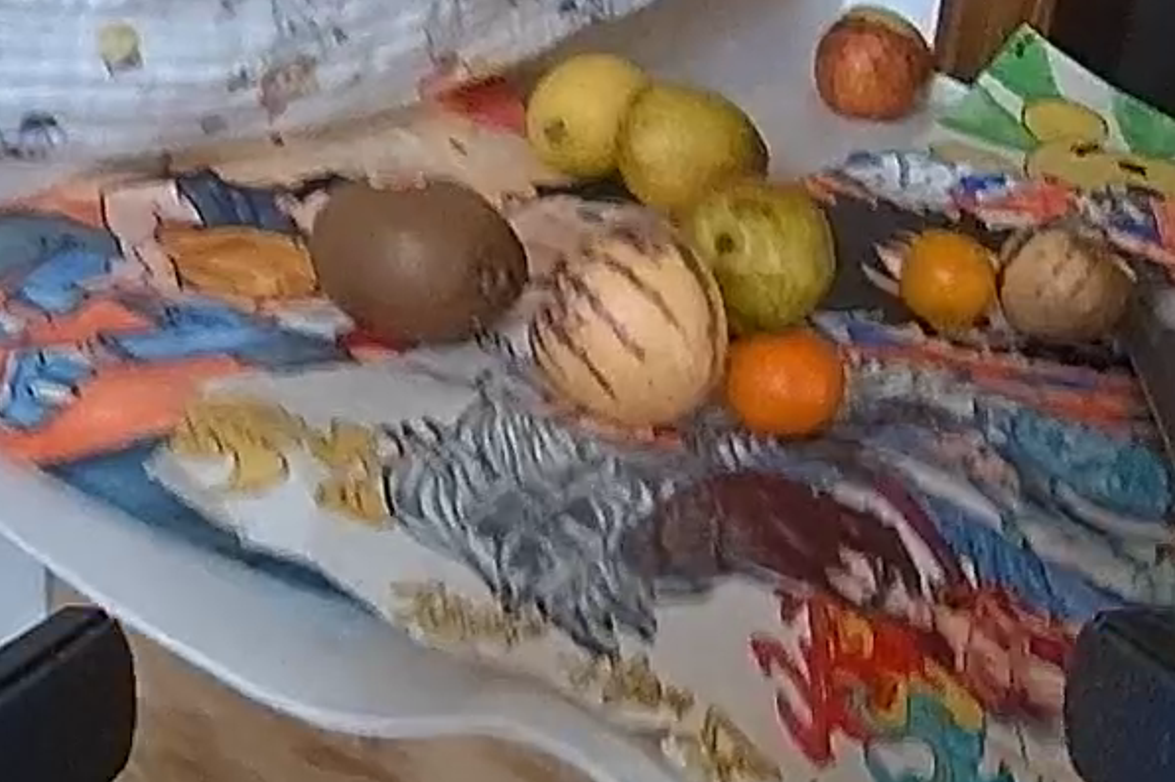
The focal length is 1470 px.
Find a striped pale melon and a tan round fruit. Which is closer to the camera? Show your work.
Striped pale melon: pixel (629, 324), depth: about 37.5 cm
Tan round fruit: pixel (1065, 284), depth: about 48.7 cm
Comparison: 37.5 < 48.7
Answer: striped pale melon
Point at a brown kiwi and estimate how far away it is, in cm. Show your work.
Position in the image: (416, 262)
Edge pixels: (417, 182), (417, 347)
Size in pixels = 347 - 182 = 165 px
True size: about 4.7 cm
Depth = focal length * true size / size in pixels = 1470 * 4.7 / 165 = 41.9 cm
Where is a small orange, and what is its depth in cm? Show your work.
Position in the image: (785, 381)
Edge pixels: (724, 384), (846, 384)
Size in pixels = 846 - 724 = 122 px
True size: about 3.3 cm
Depth = focal length * true size / size in pixels = 1470 * 3.3 / 122 = 39.8 cm
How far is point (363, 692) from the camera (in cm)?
25.2
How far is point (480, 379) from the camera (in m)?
0.410
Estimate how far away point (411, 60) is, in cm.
57.2
